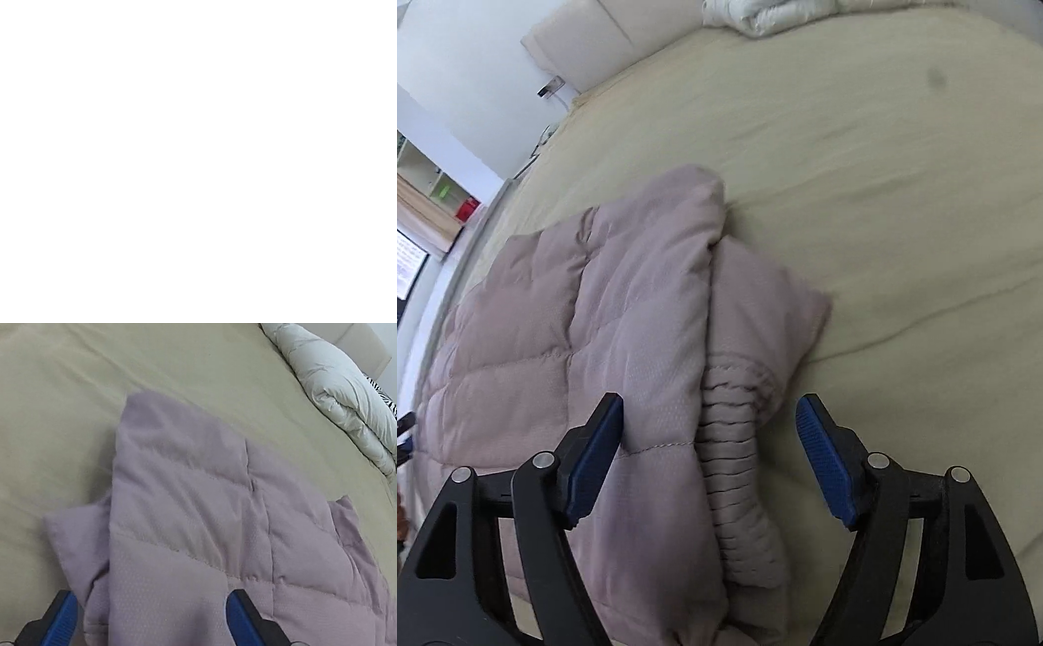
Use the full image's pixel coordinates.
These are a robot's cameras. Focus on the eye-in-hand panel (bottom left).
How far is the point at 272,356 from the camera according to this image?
1.09 metres

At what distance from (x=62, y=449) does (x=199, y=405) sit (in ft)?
0.78

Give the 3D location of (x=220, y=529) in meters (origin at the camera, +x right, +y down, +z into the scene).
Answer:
(0.014, 0.027, 0.170)

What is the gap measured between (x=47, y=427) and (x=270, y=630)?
0.23 m

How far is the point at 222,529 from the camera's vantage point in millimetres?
170

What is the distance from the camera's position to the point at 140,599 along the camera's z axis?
0.12 meters

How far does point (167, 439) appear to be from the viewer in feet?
0.65

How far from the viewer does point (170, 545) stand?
146mm

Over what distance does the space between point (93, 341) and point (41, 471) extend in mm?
259

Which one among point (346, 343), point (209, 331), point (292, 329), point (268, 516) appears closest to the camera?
point (268, 516)

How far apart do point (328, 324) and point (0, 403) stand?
1.90 meters

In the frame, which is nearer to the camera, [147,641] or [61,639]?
[61,639]

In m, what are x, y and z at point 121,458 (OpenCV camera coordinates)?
(-0.049, -0.018, 0.176)

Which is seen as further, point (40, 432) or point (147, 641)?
point (40, 432)

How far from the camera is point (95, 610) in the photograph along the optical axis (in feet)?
0.38

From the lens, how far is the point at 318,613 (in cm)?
17.5

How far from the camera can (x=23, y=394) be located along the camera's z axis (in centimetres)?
22.9
